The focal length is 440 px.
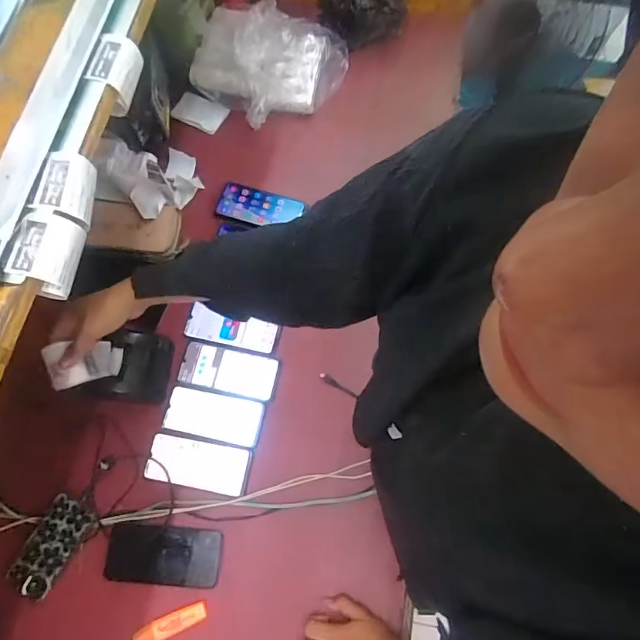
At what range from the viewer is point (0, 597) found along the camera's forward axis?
2.110ft

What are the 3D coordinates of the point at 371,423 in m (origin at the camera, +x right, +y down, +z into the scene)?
(0.055, 0.111, 0.471)

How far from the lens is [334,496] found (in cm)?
68.4

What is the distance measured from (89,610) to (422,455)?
1.799 ft

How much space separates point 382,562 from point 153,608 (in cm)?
34.2

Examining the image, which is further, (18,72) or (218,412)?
(218,412)

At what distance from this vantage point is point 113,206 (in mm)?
815

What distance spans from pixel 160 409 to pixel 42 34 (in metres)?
0.522

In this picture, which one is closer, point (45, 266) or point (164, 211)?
point (45, 266)

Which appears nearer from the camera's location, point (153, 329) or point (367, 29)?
point (153, 329)

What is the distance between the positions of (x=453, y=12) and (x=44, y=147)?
3.147ft

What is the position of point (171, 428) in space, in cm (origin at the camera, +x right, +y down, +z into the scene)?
(-24.4, 17.8, 72.3)

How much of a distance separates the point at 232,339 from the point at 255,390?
0.333 ft

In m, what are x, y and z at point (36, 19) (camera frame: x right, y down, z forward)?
(-0.282, -0.299, 0.438)

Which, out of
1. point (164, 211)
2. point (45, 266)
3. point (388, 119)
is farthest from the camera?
point (388, 119)

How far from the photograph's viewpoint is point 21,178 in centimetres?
36.3

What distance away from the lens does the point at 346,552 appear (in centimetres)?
65.8

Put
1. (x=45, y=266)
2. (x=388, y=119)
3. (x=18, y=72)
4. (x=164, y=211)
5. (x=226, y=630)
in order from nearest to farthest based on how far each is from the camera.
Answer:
(x=45, y=266)
(x=18, y=72)
(x=226, y=630)
(x=164, y=211)
(x=388, y=119)

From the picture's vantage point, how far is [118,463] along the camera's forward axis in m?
0.702

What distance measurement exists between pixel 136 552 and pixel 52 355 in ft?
1.098

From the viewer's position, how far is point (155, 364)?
0.732m

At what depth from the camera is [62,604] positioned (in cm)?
64.1

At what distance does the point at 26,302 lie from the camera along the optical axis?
35.2 centimetres
